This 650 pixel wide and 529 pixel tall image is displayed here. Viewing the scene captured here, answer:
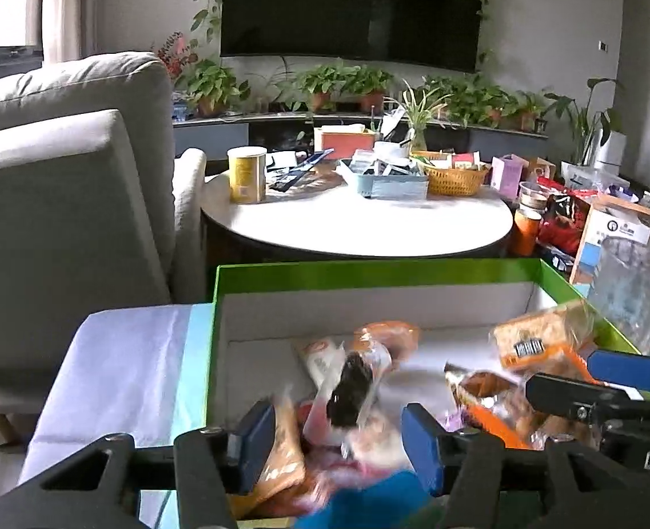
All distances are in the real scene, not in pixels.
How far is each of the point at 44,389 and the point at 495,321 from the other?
784 mm

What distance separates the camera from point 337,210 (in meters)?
0.887

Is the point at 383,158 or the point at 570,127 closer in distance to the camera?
the point at 383,158

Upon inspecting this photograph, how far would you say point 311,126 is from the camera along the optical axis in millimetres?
2269

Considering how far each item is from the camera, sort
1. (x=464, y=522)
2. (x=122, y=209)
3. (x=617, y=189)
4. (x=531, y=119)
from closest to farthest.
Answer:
(x=464, y=522) < (x=122, y=209) < (x=617, y=189) < (x=531, y=119)

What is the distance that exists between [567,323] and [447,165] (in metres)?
0.846

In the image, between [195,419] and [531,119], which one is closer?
[195,419]

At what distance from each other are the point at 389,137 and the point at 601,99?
103.69 inches

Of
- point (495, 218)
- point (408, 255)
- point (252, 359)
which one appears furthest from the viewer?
point (495, 218)

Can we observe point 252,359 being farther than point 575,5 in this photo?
No

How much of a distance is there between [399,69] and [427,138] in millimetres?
467

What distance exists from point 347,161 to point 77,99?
0.727m

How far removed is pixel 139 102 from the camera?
18.62 inches

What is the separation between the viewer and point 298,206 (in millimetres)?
900

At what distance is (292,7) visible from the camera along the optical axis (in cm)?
209.9

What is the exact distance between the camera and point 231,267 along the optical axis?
0.994 feet

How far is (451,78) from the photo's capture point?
2474 millimetres

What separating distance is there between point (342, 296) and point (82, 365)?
0.707 ft

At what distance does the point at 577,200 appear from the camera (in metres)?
0.971

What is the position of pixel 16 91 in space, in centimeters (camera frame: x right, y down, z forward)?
(-38.1, -22.8, 39.8)

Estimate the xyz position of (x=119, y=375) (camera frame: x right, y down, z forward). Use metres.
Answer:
(-0.155, 0.080, 0.287)

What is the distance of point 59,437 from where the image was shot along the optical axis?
0.228 m

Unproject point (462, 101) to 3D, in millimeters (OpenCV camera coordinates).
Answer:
(836, -1028, 2424)
